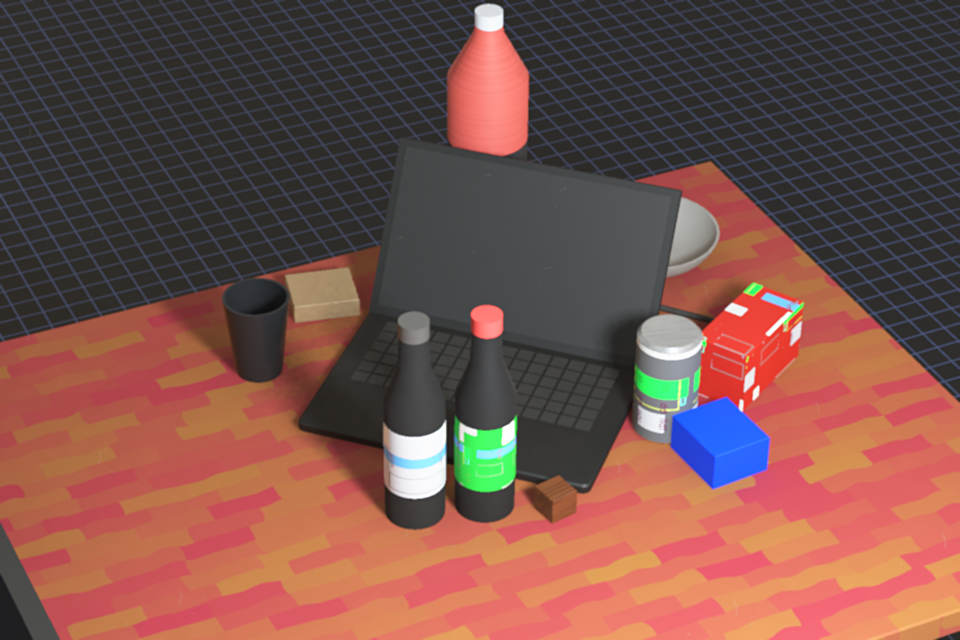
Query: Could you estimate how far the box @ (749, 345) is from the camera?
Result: ~2.70 m.
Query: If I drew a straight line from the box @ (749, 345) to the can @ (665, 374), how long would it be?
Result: ~0.12 m.
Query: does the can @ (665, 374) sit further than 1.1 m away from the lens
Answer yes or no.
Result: Yes.
